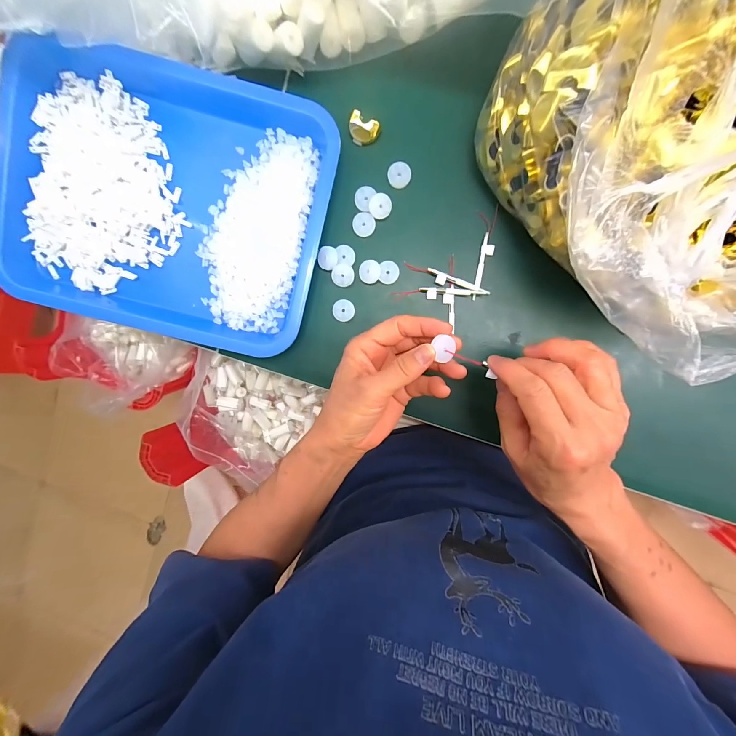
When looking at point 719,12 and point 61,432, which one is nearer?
point 719,12

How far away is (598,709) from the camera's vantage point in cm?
15.7

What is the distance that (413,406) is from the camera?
33.7cm

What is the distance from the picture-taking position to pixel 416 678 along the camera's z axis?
165 mm

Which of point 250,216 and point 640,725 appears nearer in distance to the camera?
point 640,725

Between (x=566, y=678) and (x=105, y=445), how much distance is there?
1.696 metres

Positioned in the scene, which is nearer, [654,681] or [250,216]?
[654,681]

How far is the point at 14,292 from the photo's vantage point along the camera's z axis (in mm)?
296

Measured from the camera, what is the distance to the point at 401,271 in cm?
30.9

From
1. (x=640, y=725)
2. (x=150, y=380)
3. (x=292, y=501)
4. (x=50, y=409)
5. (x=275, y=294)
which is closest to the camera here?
(x=640, y=725)

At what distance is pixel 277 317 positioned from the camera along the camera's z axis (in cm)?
32.4

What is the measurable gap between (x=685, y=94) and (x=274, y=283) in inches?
12.01

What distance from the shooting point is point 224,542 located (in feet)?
1.021

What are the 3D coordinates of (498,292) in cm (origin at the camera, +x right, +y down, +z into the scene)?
(12.0, -7.0, 30.4)

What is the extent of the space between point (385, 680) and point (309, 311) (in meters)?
0.270

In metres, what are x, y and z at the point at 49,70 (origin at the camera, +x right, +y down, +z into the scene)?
(-0.276, -0.258, 0.286)

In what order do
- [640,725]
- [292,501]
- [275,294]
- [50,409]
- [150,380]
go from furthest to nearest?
1. [50,409]
2. [150,380]
3. [275,294]
4. [292,501]
5. [640,725]

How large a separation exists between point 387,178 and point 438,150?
52 millimetres

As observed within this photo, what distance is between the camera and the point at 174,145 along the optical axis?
30.5 centimetres

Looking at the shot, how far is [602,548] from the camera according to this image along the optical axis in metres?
0.242

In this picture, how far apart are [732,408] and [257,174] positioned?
482mm

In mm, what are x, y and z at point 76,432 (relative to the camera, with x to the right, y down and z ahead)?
(-1149, 255, 1301)

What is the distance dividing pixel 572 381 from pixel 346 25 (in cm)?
33.9
